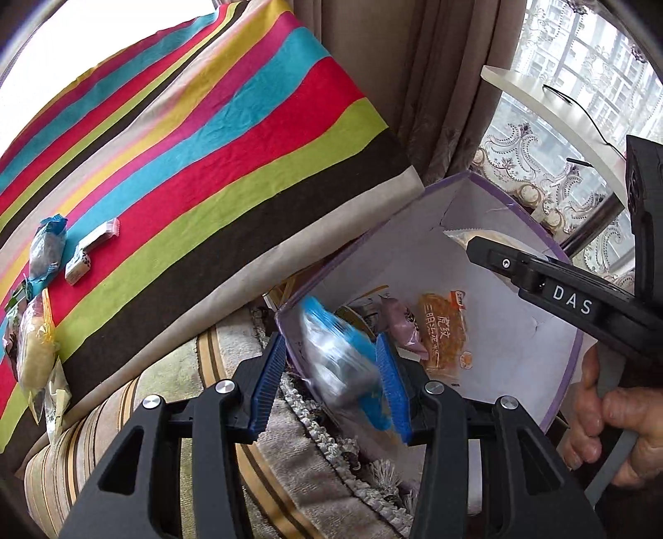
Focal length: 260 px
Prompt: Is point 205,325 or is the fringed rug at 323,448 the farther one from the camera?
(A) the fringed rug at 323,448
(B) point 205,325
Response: (B) point 205,325

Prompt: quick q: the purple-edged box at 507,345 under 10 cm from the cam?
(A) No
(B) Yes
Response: (A) No

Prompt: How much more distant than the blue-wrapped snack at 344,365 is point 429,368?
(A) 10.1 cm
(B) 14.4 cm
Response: (A) 10.1 cm

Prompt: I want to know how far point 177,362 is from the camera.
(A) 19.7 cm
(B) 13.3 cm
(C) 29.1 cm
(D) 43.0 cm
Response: (B) 13.3 cm

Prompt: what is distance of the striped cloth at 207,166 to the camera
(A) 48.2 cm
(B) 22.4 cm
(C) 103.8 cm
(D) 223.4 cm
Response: (B) 22.4 cm

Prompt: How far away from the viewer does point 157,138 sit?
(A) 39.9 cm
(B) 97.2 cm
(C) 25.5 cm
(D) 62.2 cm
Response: (C) 25.5 cm

